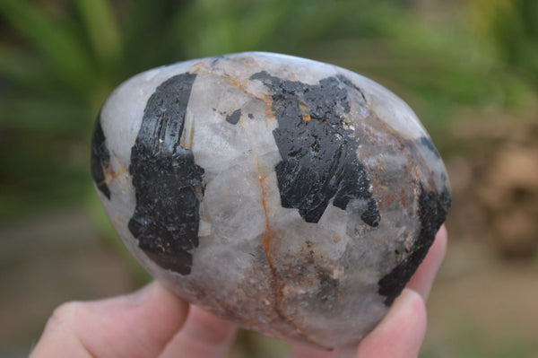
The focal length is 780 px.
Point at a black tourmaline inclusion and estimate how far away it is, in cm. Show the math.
Pixel: (166, 179)
Endpoints: (166, 82), (168, 268)
Span in the image = √((168 - 166)² + (268 - 82)²) = 186 px
True span ≈ 4.6 cm
Depth = focal length · true span / span in the image = 780 · 4.6 / 186 = 19.3 cm
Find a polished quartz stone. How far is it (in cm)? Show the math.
Pixel: (272, 190)
Endpoints: (94, 131), (430, 244)
Span in the image = √((430 - 94)² + (244 - 131)²) = 354 px
True span ≈ 8.7 cm
Depth = focal length · true span / span in the image = 780 · 8.7 / 354 = 19.2 cm
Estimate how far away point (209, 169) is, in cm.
18.8
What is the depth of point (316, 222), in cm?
18.8
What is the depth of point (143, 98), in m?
0.199
